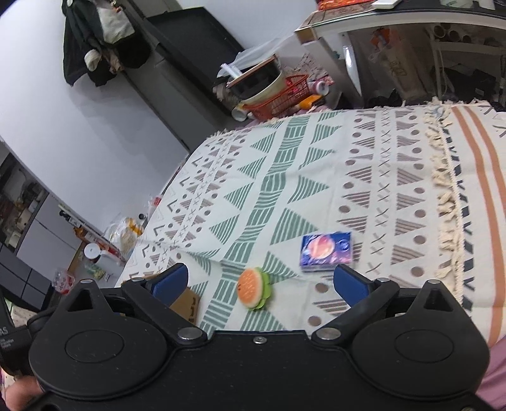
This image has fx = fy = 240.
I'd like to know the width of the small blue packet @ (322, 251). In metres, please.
About 0.07 metres, judging by the image.
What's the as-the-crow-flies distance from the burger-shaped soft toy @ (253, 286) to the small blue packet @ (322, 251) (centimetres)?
Best guess: 11 centimetres.
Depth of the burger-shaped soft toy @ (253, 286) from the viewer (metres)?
The camera is 0.32 metres from the burger-shaped soft toy @ (253, 286).
